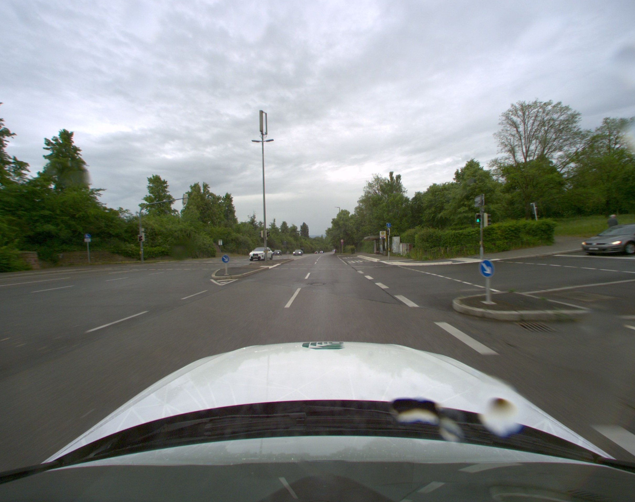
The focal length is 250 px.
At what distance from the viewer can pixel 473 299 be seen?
6352 mm

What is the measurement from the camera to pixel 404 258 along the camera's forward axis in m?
24.3

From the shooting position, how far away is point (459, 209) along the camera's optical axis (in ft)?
67.7

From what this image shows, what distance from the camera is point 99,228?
2711 centimetres

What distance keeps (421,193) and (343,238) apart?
83.9 ft

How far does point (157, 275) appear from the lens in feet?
49.0

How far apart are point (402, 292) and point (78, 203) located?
3065cm

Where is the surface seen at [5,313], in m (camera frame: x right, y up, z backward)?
(-7.81, -1.53, -6.47)

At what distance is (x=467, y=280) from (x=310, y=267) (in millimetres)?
11876

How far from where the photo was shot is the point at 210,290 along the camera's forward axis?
9310 mm

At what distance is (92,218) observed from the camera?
1016 inches

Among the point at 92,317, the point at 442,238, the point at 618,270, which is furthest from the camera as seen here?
the point at 442,238

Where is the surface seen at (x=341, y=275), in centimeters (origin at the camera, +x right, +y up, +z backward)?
(138, -131, -1414)

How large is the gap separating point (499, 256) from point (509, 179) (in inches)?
596

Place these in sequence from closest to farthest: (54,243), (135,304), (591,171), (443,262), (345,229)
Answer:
(135,304) < (443,262) < (54,243) < (591,171) < (345,229)

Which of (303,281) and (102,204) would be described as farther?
(102,204)

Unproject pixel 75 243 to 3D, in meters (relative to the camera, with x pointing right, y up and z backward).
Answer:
(-22.90, 0.76, -24.21)

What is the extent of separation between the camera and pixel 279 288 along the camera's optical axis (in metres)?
9.58

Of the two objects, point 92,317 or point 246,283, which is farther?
point 246,283

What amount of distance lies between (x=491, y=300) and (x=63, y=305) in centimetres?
1135

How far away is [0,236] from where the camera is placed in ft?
54.0

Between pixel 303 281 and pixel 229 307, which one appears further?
pixel 303 281

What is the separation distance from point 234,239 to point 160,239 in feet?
66.8
